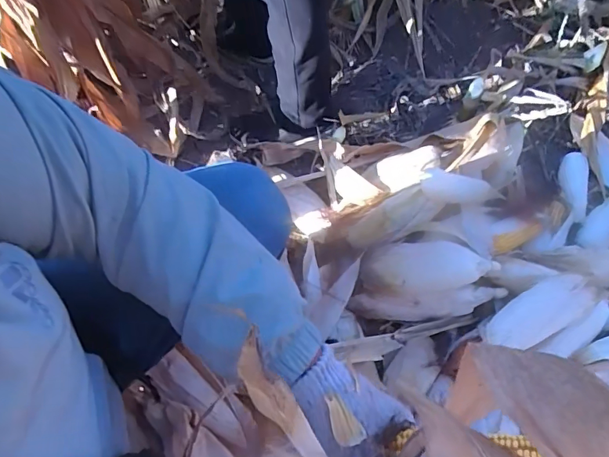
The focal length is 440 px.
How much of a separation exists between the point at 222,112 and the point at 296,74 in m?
0.288

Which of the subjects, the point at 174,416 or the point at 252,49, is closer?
the point at 174,416

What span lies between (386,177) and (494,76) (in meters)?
0.418

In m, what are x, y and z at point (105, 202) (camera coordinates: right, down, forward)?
(-0.137, -0.018, 0.310)

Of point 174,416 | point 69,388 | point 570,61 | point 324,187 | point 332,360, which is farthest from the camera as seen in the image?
point 570,61

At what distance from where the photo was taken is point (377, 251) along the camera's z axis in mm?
799

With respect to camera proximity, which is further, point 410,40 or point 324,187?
point 410,40

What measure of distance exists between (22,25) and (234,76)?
42.7cm

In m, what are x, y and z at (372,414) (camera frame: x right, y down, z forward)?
(0.055, 0.149, 0.349)

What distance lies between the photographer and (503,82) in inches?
39.68

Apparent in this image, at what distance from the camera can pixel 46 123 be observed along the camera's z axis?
26.6 centimetres

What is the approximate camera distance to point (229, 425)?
0.577m

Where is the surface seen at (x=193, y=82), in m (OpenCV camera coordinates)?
(-0.258, -0.341, 1.044)

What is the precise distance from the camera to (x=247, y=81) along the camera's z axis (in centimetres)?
103.0

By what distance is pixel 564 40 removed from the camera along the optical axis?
106.6 centimetres

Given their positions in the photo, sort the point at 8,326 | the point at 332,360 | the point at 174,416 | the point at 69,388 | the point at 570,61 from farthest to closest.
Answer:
the point at 570,61, the point at 174,416, the point at 332,360, the point at 69,388, the point at 8,326

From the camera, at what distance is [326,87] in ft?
2.933

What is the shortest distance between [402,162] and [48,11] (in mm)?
671

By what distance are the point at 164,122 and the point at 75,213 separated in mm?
695

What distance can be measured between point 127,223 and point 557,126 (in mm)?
986

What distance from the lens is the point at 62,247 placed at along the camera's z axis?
1.034ft

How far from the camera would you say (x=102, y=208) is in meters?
0.311

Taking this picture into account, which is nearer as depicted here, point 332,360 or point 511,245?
point 332,360
